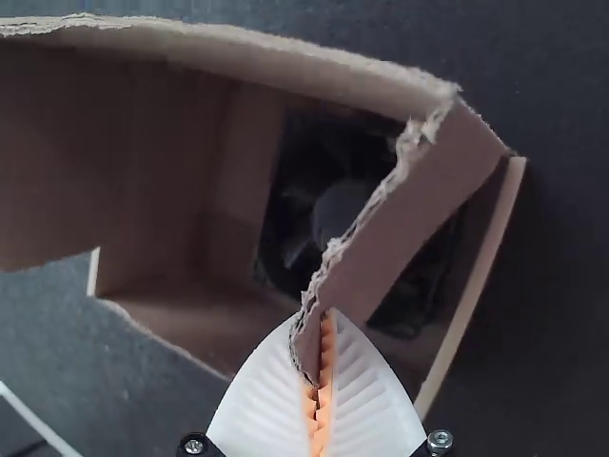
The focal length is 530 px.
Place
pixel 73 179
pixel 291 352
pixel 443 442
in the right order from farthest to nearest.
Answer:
pixel 73 179, pixel 291 352, pixel 443 442

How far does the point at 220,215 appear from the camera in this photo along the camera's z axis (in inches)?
12.52

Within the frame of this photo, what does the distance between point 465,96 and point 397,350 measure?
0.467 feet

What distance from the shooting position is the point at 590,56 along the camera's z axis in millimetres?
217

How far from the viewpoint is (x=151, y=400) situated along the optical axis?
1.234ft

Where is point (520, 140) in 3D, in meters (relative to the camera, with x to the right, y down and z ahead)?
(0.105, -0.050, 0.241)

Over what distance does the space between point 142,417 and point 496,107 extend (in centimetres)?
34.4

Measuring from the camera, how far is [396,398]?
0.115m

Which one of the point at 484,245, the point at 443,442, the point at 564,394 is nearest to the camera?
the point at 443,442

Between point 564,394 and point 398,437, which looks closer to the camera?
point 398,437

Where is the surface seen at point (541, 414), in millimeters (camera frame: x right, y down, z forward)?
(128, 97, 251)

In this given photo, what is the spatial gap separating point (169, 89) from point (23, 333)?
1.147ft

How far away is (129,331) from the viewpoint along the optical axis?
37.5 cm

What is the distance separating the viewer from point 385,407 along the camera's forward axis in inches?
4.42

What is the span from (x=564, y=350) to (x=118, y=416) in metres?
0.352

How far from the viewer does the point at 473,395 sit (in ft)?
0.878

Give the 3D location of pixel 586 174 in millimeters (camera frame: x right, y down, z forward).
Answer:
(138, -33, 228)

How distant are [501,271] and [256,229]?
0.143 m

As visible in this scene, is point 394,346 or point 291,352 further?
point 394,346

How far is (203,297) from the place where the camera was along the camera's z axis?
0.953 feet

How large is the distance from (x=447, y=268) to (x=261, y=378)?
165 millimetres

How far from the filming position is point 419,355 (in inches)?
10.89

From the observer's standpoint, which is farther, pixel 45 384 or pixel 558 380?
pixel 45 384
